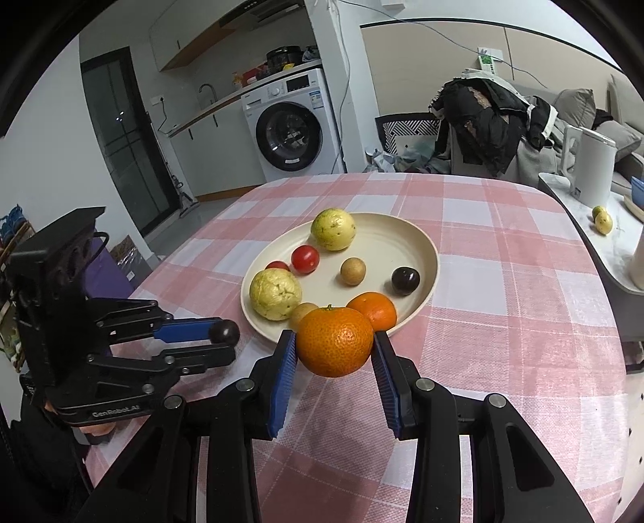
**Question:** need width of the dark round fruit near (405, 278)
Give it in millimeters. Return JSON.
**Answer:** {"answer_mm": 25}

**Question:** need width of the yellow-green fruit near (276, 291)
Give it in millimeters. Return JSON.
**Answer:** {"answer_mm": 45}

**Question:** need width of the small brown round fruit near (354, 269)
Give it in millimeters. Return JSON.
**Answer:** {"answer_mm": 23}

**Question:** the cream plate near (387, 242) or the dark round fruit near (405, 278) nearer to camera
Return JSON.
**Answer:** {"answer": "dark round fruit"}

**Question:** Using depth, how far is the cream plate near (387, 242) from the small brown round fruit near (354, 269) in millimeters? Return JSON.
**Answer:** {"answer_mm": 72}

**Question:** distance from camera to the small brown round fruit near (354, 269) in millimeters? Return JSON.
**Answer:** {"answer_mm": 225}

